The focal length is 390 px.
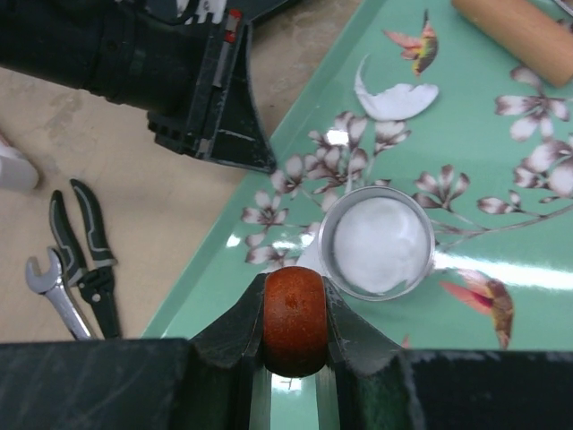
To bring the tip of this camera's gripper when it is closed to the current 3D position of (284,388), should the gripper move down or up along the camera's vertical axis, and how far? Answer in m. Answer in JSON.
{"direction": "down", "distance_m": 0.113}

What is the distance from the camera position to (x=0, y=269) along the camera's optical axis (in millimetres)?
435

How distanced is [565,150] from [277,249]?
0.763ft

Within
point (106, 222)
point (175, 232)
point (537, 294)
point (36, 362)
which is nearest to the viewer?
point (36, 362)

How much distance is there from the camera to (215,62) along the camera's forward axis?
0.247 m

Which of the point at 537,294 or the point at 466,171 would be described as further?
the point at 466,171

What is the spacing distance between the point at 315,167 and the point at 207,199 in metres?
0.107

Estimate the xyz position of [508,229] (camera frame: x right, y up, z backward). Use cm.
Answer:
(16.3, -1.1, -27.9)

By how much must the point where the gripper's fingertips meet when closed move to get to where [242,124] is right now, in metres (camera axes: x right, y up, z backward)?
(-0.036, 0.095, -0.143)

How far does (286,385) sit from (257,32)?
0.322m

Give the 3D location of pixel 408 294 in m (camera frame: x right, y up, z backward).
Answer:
(0.094, -0.061, -0.294)

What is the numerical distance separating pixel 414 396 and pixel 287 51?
37.1cm

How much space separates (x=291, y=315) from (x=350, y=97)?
0.270 meters

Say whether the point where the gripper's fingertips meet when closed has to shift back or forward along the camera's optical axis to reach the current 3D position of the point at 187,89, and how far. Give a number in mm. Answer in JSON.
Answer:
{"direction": "forward", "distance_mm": 107}

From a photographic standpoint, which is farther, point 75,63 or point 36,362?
point 75,63

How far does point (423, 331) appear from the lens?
287mm

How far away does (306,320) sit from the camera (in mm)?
101

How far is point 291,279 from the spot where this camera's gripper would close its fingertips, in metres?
0.042

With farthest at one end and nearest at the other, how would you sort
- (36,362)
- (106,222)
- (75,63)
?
(106,222) > (75,63) > (36,362)

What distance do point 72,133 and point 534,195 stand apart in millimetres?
449

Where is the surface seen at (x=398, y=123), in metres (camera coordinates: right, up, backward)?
(0.092, 0.075, -0.316)

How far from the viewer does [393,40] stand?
32.8cm

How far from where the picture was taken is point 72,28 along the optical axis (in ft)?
0.677

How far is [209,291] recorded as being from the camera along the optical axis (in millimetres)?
349

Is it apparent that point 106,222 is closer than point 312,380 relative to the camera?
No

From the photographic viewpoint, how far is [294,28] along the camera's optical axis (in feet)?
1.195

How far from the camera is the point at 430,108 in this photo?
310 mm
